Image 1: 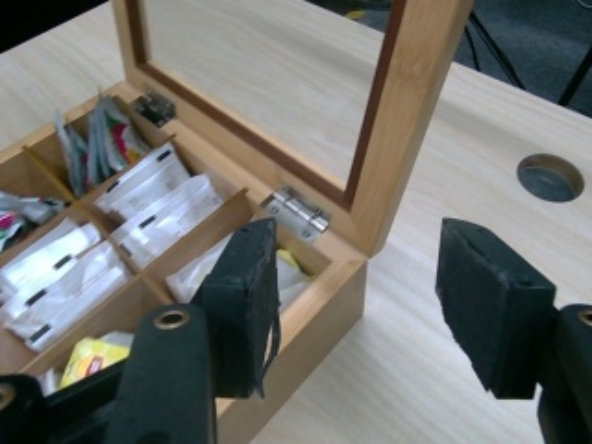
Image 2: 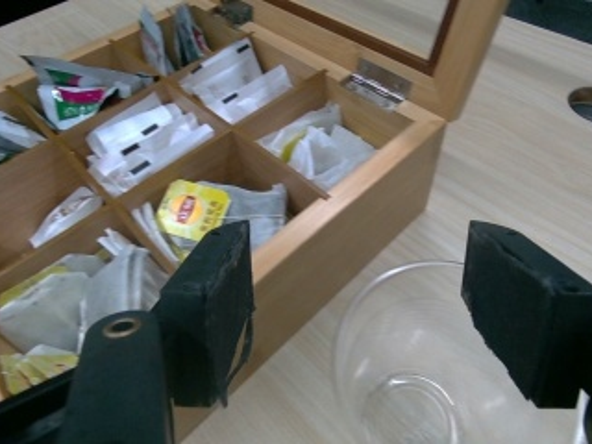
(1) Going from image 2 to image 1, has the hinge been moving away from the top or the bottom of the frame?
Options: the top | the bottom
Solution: the top
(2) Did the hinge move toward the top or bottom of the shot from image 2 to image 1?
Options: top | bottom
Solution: bottom
